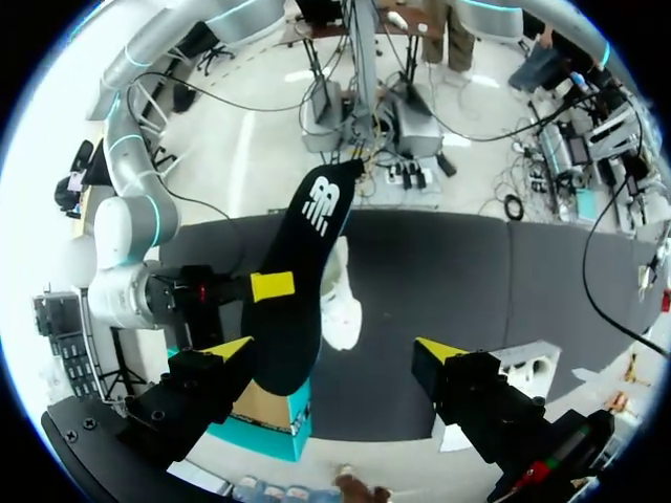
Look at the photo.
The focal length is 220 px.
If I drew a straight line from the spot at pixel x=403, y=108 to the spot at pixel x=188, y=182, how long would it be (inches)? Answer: approx. 70 inches
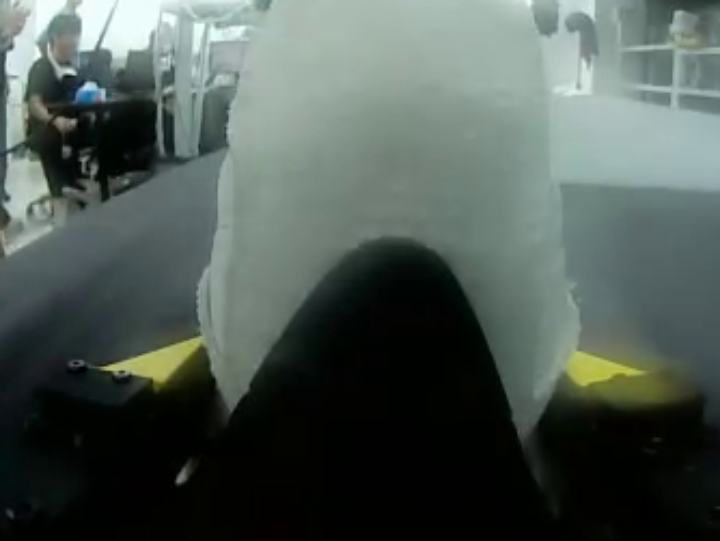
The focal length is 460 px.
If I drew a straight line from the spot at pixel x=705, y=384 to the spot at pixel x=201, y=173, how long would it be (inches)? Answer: approx. 18 inches
